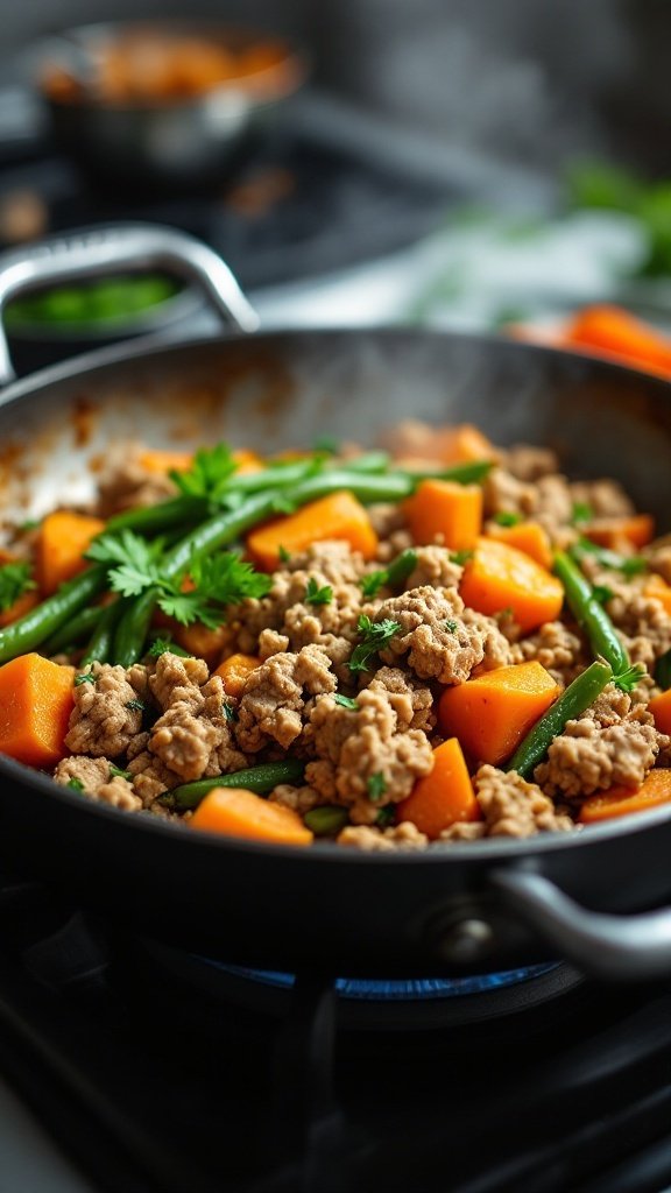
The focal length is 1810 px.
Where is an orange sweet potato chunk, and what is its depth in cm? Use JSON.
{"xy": [315, 530], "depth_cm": 60.8}
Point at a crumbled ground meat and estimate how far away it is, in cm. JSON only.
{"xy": [365, 754], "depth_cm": 49.6}
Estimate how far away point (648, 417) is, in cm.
67.0
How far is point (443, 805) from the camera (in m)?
0.500
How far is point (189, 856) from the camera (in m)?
0.446
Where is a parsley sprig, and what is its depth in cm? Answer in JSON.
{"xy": [175, 601], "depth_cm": 56.4}
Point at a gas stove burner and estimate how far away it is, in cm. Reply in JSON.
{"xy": [376, 994], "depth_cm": 50.7}
